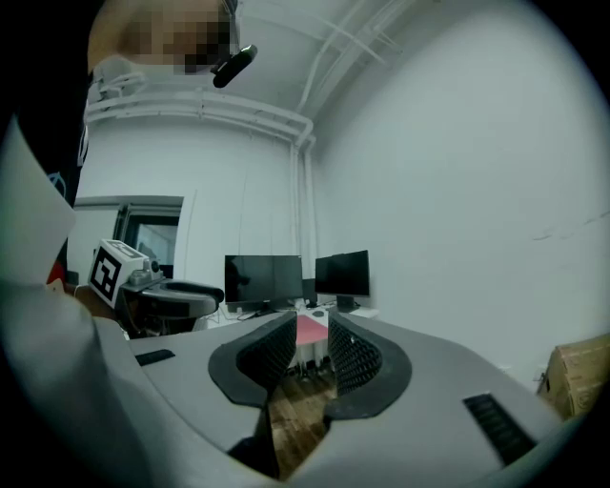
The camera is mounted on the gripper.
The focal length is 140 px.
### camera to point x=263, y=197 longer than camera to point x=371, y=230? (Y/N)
Y

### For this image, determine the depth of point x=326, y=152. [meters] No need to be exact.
Looks like 1.7 meters.

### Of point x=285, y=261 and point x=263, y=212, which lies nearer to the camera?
point x=285, y=261

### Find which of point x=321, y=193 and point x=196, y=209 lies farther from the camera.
Point x=321, y=193 is the more distant one.

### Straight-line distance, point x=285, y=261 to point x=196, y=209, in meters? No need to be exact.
Around 1.0 meters.

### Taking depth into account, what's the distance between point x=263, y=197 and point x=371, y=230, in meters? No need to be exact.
Looks like 1.1 meters.

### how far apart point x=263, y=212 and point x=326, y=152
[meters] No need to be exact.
~1.2 meters

